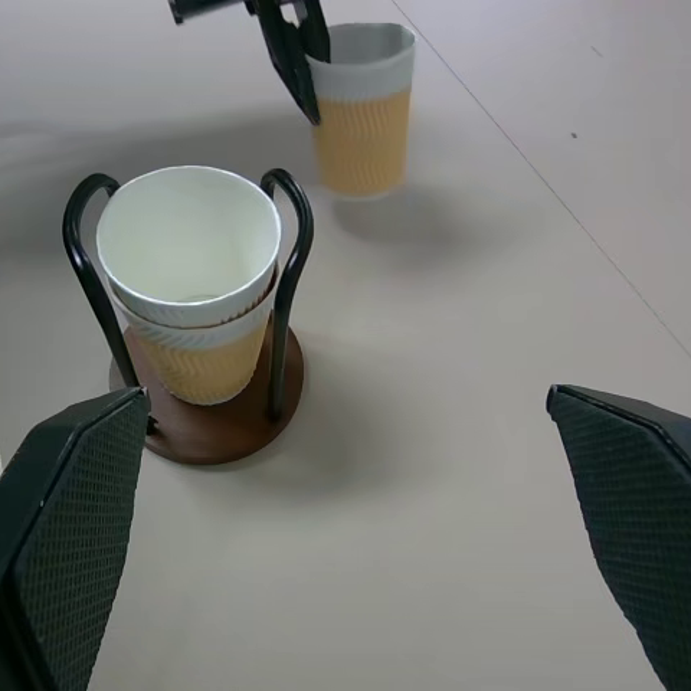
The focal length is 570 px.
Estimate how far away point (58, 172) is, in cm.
39.3
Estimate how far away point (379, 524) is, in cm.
28.1
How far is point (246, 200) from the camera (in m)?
0.236
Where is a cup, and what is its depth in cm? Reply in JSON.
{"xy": [362, 87], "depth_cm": 30.6}
